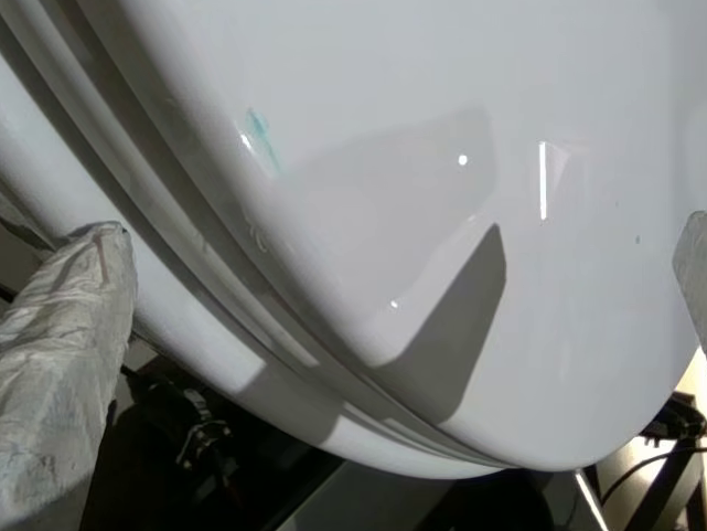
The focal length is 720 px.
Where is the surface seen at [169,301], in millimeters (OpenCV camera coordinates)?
(-36, 7, 139)

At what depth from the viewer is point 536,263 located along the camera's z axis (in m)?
0.176

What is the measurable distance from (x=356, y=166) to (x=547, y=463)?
11.9 cm

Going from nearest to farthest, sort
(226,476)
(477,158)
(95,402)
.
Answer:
(95,402)
(477,158)
(226,476)

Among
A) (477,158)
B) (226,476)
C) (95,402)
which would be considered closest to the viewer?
(95,402)

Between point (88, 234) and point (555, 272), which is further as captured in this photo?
point (555, 272)

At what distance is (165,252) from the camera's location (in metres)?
0.134

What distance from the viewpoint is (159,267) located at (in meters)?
0.135

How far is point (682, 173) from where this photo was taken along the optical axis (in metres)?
0.234

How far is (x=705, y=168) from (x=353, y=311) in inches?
6.88

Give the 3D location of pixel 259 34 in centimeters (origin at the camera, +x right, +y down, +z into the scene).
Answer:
(-1.4, -3.4, 10.8)

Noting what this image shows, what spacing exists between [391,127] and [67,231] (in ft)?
0.197

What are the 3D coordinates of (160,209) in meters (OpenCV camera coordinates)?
(-0.033, -0.010, 0.123)

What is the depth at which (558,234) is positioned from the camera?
18.2 centimetres

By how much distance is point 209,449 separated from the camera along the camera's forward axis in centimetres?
46.7

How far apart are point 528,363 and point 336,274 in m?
0.078

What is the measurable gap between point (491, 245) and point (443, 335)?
0.075 ft

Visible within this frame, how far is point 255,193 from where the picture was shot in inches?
4.47

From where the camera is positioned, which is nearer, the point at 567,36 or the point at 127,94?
the point at 127,94

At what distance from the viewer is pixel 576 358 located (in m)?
0.205

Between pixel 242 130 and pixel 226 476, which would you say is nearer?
pixel 242 130

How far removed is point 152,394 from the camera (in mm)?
497

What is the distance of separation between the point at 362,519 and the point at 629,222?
311mm
